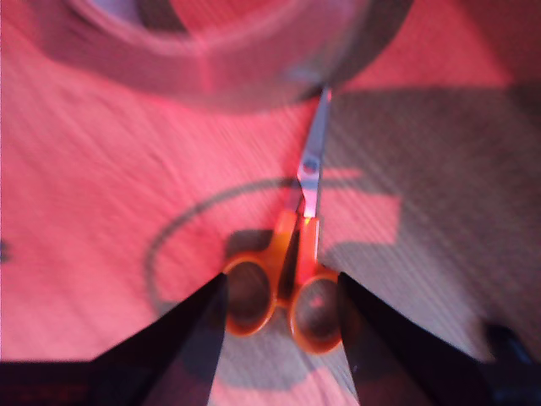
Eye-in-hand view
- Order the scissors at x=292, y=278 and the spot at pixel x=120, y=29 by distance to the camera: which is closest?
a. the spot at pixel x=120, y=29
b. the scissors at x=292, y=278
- a
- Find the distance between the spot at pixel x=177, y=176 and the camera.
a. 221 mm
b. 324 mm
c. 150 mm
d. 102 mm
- c
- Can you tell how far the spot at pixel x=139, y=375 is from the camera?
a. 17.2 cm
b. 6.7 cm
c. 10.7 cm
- b
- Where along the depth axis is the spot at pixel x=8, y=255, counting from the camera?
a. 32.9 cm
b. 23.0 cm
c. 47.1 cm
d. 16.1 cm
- d
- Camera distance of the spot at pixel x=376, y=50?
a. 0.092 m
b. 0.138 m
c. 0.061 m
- b
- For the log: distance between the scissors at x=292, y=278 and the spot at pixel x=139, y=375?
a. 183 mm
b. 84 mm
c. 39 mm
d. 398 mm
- b
